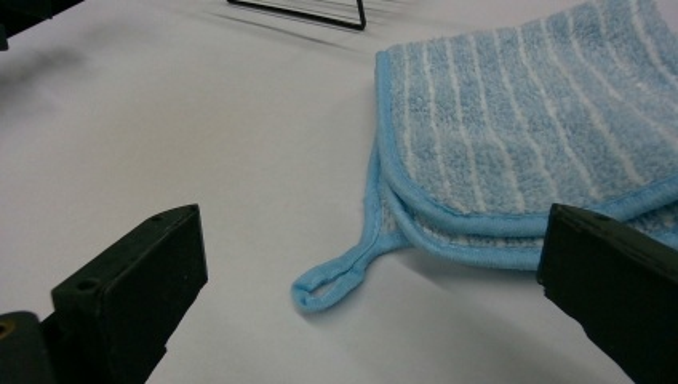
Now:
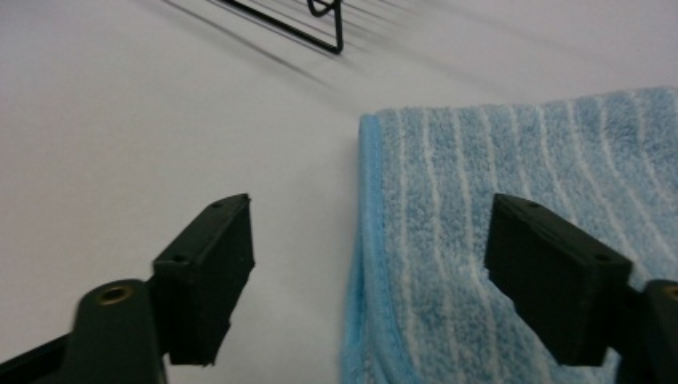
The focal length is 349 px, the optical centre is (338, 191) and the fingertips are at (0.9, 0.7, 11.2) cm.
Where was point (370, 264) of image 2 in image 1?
[381, 131]
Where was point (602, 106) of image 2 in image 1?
[569, 15]
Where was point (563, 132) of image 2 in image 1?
[537, 39]
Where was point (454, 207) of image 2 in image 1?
[446, 94]
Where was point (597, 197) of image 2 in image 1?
[562, 74]
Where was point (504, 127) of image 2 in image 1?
[487, 42]
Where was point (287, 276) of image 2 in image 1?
[325, 163]
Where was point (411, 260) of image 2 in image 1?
[412, 126]
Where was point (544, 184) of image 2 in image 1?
[520, 74]
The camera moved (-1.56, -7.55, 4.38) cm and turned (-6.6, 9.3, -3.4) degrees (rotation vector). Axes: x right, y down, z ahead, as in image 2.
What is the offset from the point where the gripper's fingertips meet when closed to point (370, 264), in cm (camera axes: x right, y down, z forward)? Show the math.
Same point in image 1: (381, 131)
Lens distortion: small
With the camera's turn undone = (381, 131) rotated by (6.6, -9.3, 3.4) degrees = (329, 90)
Parallax in y = 90 - 264 = -174 px
Pixels from centre = 90 - 191 = -101 px
Depth = (focal length * move down - pixels from centre * move ahead) / parallax = (349 * (-7.55) - (-101) * 4.38) / (-174) = (-2634.95 - (-442.38)) / (-174) = -2192.57 / (-174) = 12.6 cm
Right of the camera = (x - centre x) * depth / focal length = (370 - 338) * 12.6 / 349 = 1.2 cm
Down from the camera = (y - centre y) * depth / focal length = (264 - 191) * 12.6 / 349 = 2.6 cm
Offset = (right, down, depth) - fingertips = (1.2, 2.6, 12.6) - (0.9, 0.7, 11.2) = (0.3, 1.9, 1.4) cm
Would the fingertips close on that exact spot? no
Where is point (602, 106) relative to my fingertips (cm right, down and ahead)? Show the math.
Same point in image 1: (569, 15)
Lens distortion: small
With the camera's turn undone = (569, 15) rotated by (6.6, -9.3, 3.4) degrees = (516, -7)
Parallax in y = -7 - 106 = -113 px
Pixels from centre = -7 - 191 = -198 px
Depth = (focal length * move down - pixels from centre * move ahead) / parallax = (349 * (-7.55) - (-198) * 4.38) / (-113) = (-2634.95 - (-867.24)) / (-113) = -1767.71 / (-113) = 15.6 cm
Right of the camera = (x - centre x) * depth / focal length = (602 - 338) * 15.6 / 349 = 11.8 cm
Down from the camera = (y - centre y) * depth / focal length = (106 - 191) * 15.6 / 349 = -3.8 cm
Offset = (right, down, depth) - fingertips = (11.8, -3.8, 15.6) - (0.9, 0.7, 11.2) = (10.9, -4.5, 4.4) cm
Would the fingertips close on that exact spot? no
